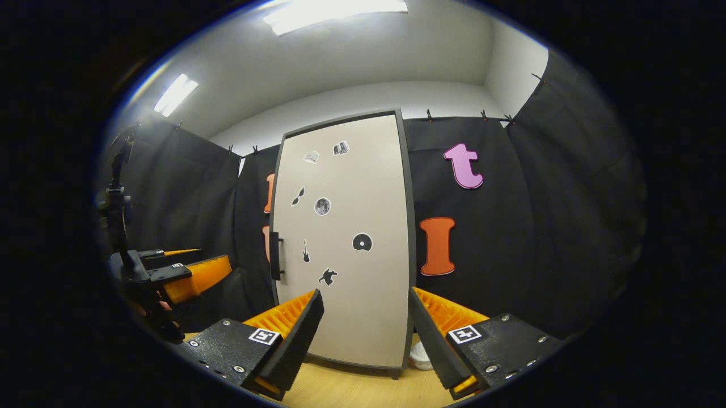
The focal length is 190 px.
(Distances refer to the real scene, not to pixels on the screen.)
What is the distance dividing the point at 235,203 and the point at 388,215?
44.81 inches

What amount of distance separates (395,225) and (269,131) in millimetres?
1945

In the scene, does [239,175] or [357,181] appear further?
[239,175]

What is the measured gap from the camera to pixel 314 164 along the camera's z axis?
488 millimetres

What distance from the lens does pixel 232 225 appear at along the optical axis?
962 mm

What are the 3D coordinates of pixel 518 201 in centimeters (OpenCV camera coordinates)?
(74.1, -3.9, 63.9)

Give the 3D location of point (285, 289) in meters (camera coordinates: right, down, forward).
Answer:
(-0.221, 0.256, 0.427)

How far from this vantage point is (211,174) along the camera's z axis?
1079mm

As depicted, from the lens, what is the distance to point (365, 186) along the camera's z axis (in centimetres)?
43.3

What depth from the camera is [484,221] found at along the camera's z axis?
78.2 centimetres

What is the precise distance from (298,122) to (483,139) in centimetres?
167.8

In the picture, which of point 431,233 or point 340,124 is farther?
point 431,233

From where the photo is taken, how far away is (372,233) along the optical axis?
1.316ft

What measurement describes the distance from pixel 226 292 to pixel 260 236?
563 mm

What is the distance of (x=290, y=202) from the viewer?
1.570 ft

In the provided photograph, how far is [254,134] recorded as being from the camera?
65.03 inches

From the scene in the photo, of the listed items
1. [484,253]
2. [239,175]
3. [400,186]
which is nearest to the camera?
[400,186]

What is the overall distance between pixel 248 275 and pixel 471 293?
127.2cm

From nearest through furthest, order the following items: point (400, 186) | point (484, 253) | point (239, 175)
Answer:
1. point (400, 186)
2. point (484, 253)
3. point (239, 175)

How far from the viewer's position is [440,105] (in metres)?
1.347

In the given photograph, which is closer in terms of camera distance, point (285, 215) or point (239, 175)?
point (285, 215)

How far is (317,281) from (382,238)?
0.205 metres

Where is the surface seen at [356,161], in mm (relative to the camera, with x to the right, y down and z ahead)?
(-21, -138, 456)
